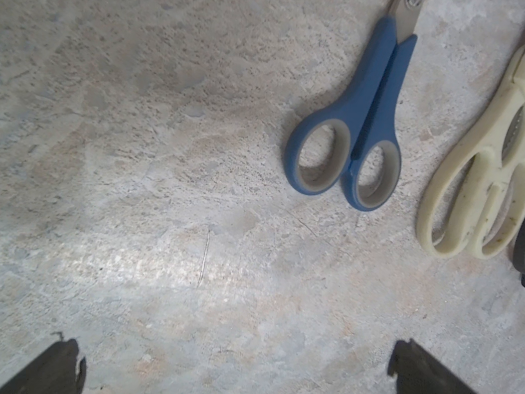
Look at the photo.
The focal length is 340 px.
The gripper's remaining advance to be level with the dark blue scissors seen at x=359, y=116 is 3 in.
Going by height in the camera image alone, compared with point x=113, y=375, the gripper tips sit higher.
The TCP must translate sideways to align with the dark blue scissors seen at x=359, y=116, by 2 in right.
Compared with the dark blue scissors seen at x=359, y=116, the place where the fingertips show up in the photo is lower.
